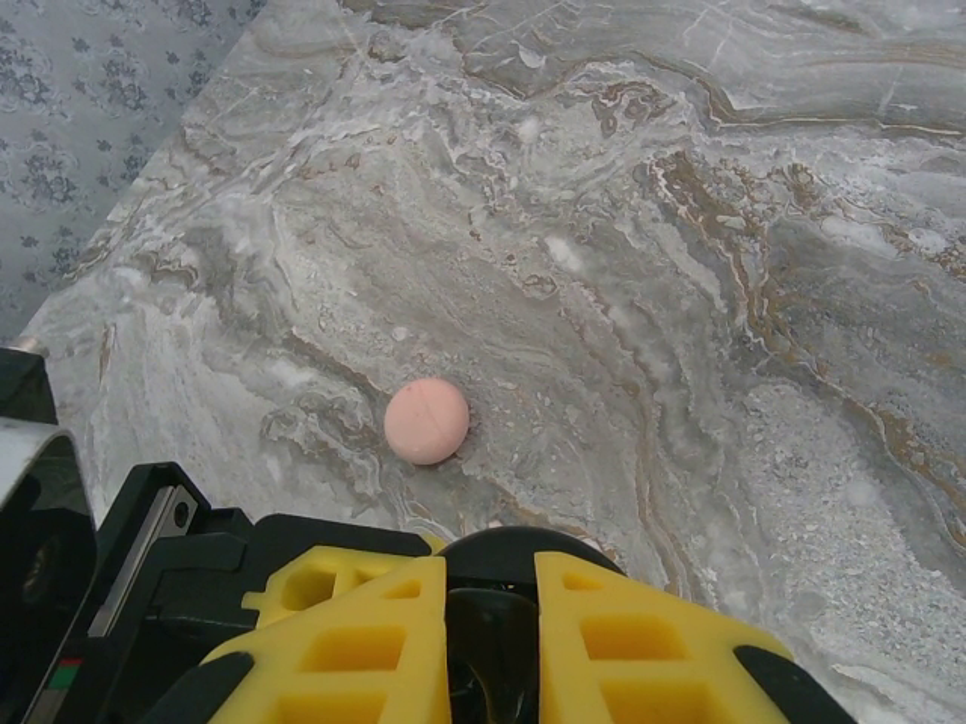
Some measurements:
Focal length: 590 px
### Measure the width of the pale pink round disc from the image. Answer in inches. Reply in plain English.
The pale pink round disc is approximately 1.9 inches in width.

### Estimate the true distance between the pale pink round disc @ (426, 420) and the marble table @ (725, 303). Answer in inches. Reply in plain English.
The distance separating the pale pink round disc and the marble table is roughly 6.8 inches.

### How far from the camera would you say the marble table is in inches? Reply in plain English.
The depth of the marble table is 12.4 inches.

### Report the depth value at the pale pink round disc. Answer in inches. Reply in plain English.
The camera sees the pale pink round disc at a depth of 12.8 inches.

